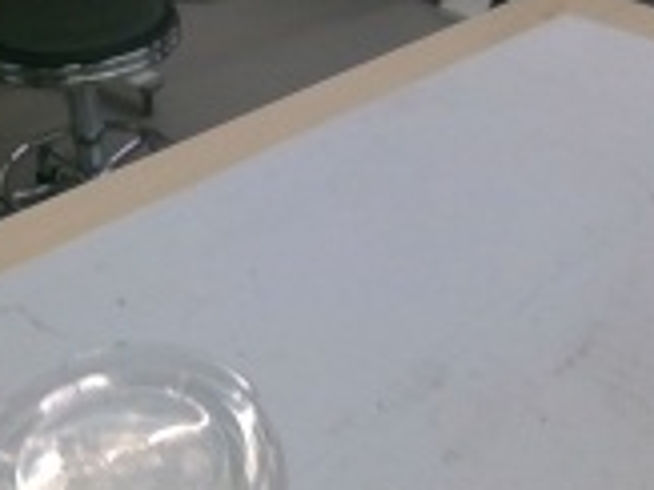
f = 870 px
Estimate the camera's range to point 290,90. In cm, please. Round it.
194
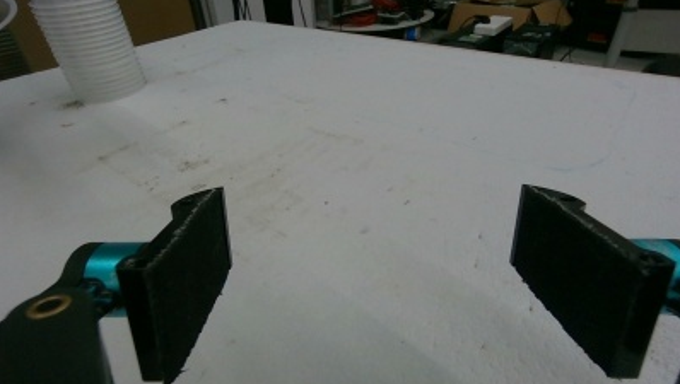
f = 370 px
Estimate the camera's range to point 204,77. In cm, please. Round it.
40
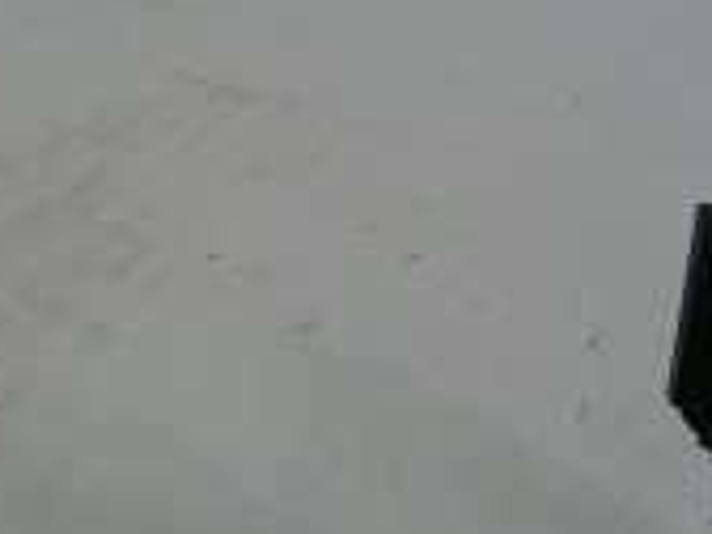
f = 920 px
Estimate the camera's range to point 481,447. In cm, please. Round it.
17
